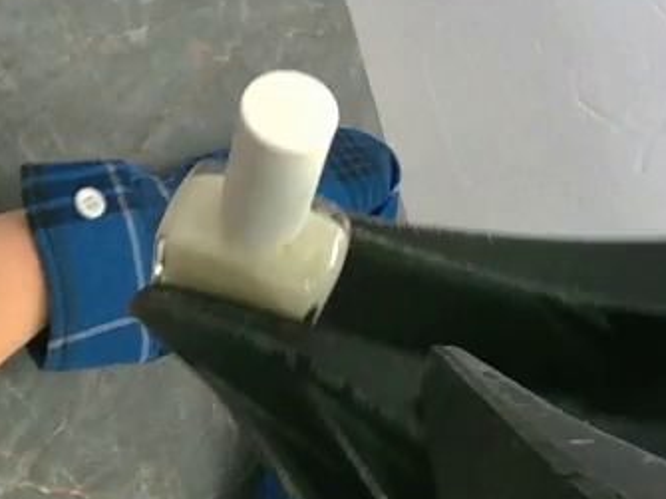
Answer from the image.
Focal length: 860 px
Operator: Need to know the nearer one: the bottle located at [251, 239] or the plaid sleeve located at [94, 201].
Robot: the bottle
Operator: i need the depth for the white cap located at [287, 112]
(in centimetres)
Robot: 13.2 centimetres
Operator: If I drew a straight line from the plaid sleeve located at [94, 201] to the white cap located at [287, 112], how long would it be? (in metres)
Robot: 0.216 metres
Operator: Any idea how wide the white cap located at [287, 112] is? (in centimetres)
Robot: 1.5 centimetres
